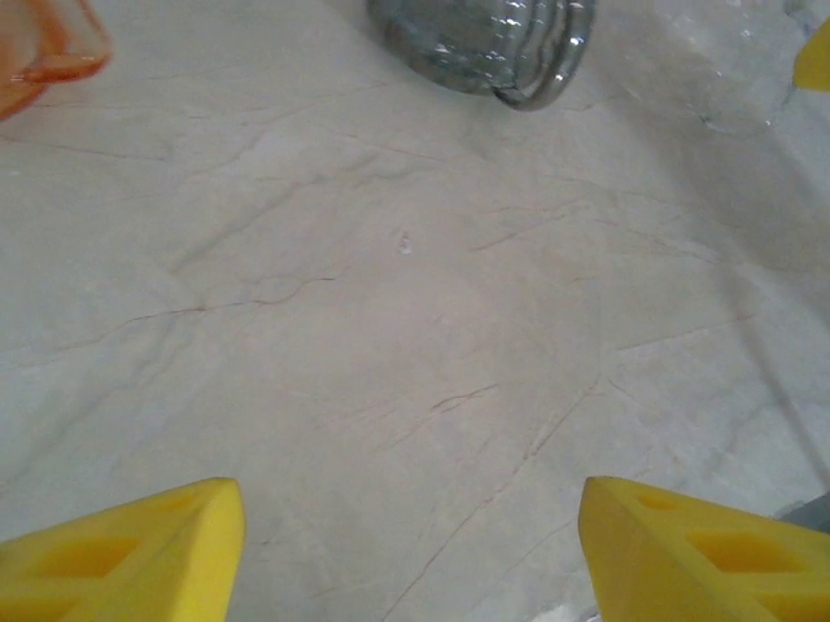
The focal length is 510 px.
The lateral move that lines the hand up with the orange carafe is 138 mm left.
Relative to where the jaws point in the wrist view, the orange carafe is 82 mm up.
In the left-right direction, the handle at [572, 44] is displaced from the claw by 66 mm right.
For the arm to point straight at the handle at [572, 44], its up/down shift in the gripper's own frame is 80 mm up.
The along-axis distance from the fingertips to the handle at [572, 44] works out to 162 mm.
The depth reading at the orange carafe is 196 mm.
